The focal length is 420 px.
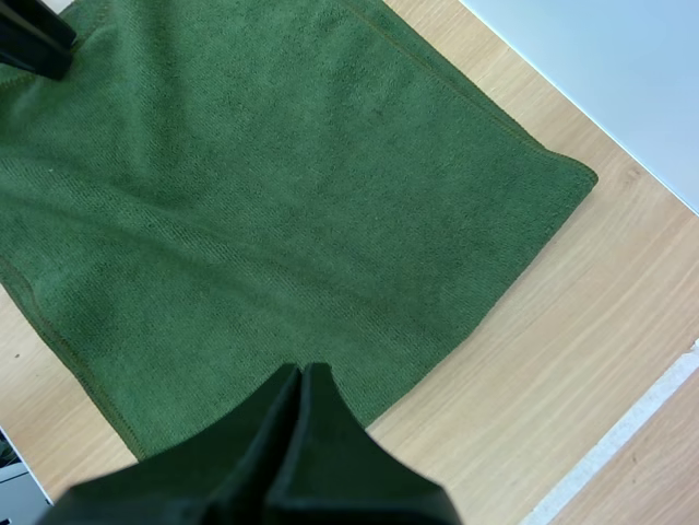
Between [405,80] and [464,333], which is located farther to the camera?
[405,80]

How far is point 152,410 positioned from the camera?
0.904 feet

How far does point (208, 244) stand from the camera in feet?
0.956

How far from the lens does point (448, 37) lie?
0.320 m

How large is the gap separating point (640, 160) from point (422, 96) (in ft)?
0.528

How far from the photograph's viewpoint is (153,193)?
0.988ft

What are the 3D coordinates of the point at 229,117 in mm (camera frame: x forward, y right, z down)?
(311, -92, -110)

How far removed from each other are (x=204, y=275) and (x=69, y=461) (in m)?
0.147

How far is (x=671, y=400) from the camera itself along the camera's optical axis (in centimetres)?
26.8

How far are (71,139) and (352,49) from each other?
0.721 feet

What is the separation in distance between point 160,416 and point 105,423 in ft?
0.123

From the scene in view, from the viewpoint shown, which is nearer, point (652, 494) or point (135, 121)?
point (652, 494)

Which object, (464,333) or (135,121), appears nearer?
(464,333)

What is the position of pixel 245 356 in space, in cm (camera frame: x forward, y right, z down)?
(28.0, -7.2, 5.9)

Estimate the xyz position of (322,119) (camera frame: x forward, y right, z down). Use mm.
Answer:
(309, -23, -107)

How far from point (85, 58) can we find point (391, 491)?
393mm

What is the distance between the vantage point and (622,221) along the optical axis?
0.953 ft

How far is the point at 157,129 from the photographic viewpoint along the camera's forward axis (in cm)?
31.0

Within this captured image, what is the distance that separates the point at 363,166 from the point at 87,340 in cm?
22.3

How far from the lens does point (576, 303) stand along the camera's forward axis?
282 millimetres

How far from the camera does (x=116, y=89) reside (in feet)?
1.045
